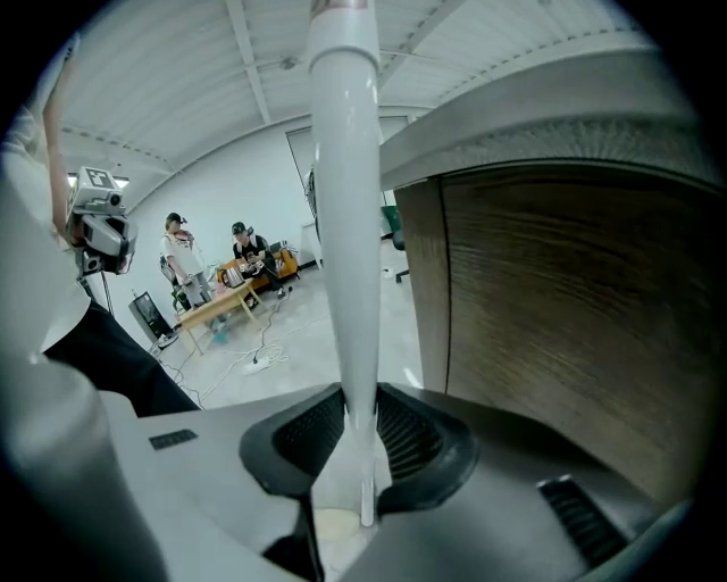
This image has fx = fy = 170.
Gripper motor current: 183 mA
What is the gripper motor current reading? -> The gripper motor current is 183 mA.
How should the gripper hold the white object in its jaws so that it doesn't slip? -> Firmly, with even pressure
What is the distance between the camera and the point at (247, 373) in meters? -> Approximately 1.0 m.
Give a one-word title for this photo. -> Gripping
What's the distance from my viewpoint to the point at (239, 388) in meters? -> Approximately 0.9 m.
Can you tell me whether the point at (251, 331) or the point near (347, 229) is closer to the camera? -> The point near (347, 229).
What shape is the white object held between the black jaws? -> It is long and rounded like a tube, narrowing toward the jaws.
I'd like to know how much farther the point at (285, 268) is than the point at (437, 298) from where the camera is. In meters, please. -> Approximately 2.4 m.
